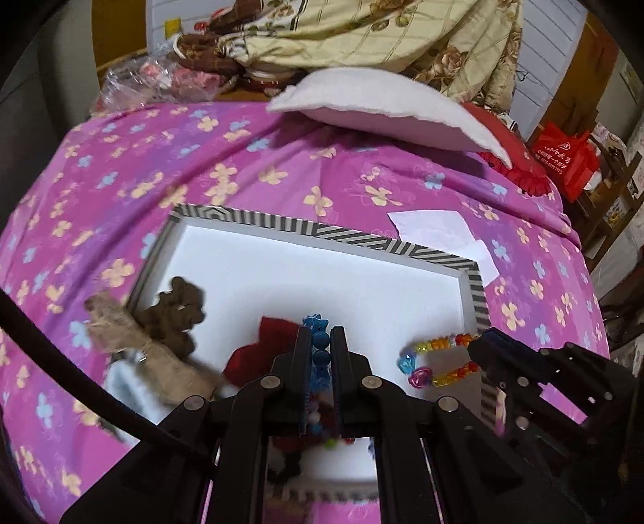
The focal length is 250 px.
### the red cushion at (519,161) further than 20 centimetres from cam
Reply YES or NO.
YES

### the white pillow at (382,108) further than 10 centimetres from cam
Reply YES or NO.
YES

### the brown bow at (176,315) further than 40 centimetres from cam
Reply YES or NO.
NO

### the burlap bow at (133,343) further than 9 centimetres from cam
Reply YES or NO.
YES

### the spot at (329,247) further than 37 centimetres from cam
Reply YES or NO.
NO

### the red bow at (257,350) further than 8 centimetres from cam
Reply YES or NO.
YES

